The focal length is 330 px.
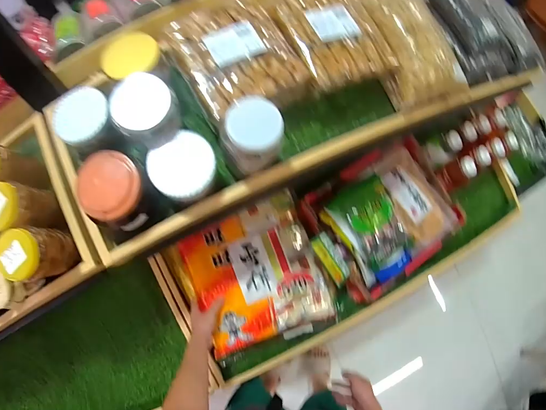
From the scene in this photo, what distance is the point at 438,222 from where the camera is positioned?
808 millimetres

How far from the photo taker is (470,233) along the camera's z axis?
3.210 ft

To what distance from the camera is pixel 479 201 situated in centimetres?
100.3

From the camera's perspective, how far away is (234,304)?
76.7 centimetres

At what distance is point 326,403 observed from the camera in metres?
0.78

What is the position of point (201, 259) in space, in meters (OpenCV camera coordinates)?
(-0.173, 0.130, 0.786)

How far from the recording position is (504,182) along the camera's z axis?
1028 mm

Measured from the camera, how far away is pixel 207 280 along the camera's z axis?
772 mm

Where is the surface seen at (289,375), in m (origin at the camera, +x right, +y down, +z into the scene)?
(0.091, 0.771, 1.381)

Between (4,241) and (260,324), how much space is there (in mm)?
598

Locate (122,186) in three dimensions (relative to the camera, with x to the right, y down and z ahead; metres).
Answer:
(-0.198, -0.031, 0.413)

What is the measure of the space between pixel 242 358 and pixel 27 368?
714mm

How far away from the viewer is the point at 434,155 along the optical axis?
91.1 cm

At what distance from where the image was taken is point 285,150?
1.882 ft
